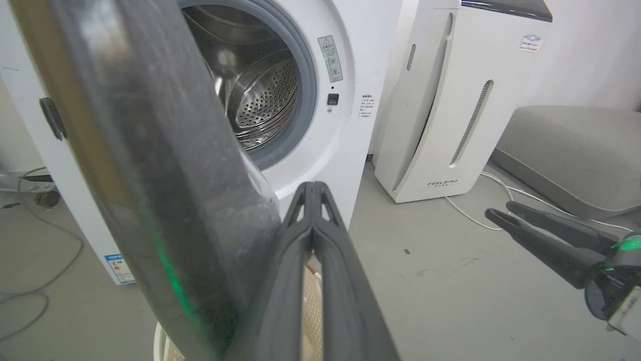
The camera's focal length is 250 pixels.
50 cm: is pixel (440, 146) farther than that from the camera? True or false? True
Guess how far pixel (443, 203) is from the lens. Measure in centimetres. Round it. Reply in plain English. The distance from the camera to pixel (443, 203) is 102 cm.
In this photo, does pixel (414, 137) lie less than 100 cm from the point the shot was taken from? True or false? True
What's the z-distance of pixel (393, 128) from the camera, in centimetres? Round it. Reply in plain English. Pixel (393, 128) lies at roughly 94 cm from the camera.
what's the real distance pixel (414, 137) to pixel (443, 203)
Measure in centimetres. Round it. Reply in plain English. A string stretched from pixel (414, 137) to pixel (443, 203) would measure 36 cm.
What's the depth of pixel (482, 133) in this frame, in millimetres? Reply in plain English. Pixel (482, 133) lies at roughly 846 mm from the camera.
